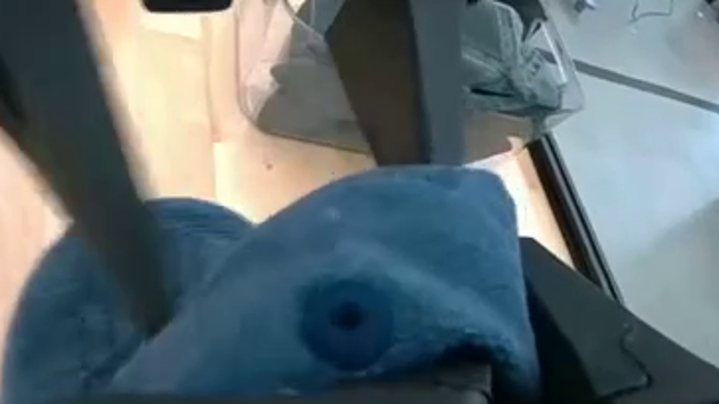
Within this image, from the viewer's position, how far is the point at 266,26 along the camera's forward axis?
1.604 feet

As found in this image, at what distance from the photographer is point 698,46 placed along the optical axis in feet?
10.82

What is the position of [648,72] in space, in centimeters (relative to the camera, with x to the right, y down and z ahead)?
(135.9, -60.7, 282.3)

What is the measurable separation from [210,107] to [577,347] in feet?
1.34

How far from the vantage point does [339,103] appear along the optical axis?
17.23 inches

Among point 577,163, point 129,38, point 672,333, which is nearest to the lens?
point 129,38

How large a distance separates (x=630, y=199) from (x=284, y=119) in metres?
2.03

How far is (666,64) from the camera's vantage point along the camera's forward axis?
9.721ft

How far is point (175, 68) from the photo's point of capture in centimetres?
45.0

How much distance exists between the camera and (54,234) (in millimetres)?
357

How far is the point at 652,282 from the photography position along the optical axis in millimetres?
2006

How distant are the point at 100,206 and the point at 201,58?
391 mm

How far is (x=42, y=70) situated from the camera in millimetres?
98

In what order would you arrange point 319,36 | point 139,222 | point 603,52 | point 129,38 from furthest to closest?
point 603,52, point 129,38, point 319,36, point 139,222

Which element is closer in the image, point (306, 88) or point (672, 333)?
point (306, 88)

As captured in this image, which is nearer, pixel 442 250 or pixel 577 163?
pixel 442 250

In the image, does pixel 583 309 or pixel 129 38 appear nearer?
pixel 583 309

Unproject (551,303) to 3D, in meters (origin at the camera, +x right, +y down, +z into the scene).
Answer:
(0.023, 0.012, 0.076)

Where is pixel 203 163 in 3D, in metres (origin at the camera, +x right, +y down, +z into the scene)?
(-0.099, -0.025, 0.421)

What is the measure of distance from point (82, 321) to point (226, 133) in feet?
1.15

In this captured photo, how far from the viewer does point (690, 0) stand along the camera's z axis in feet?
11.95

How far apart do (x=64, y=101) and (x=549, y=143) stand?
0.54 meters

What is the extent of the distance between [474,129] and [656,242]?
1928mm
